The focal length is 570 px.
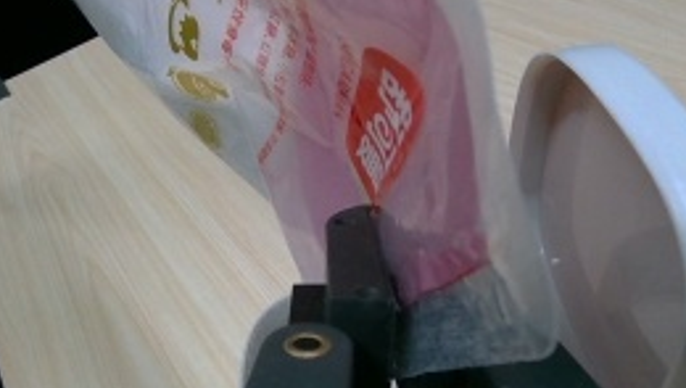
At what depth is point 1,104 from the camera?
1.709 ft

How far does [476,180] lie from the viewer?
72 millimetres

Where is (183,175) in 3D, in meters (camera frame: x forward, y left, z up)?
(0.399, 0.112, 0.013)

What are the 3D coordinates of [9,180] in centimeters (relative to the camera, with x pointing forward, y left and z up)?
(43.3, 25.7, 1.0)

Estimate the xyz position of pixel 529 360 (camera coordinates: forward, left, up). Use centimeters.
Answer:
(7.3, -2.4, -2.1)

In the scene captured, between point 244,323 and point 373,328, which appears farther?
point 244,323

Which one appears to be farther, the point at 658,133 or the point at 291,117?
the point at 291,117

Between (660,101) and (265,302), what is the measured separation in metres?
0.24

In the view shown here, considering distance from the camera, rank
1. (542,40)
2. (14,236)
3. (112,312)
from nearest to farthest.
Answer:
(112,312) → (14,236) → (542,40)

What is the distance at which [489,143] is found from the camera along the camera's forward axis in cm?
7.0

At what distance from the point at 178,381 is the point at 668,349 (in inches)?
9.65

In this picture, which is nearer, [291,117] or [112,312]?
[291,117]

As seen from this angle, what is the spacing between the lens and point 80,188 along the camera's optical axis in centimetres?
41.0

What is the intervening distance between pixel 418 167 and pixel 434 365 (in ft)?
0.09

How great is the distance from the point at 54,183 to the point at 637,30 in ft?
1.45

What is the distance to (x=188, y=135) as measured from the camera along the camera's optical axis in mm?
431

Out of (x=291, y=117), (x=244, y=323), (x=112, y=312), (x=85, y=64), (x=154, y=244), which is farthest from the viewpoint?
(x=85, y=64)

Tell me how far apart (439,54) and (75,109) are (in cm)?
48.4

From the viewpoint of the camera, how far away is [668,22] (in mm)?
426

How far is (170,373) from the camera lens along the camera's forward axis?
287mm

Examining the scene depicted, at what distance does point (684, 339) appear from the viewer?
0.08 metres

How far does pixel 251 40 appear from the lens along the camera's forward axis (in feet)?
0.48

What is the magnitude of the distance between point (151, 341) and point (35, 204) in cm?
17.3
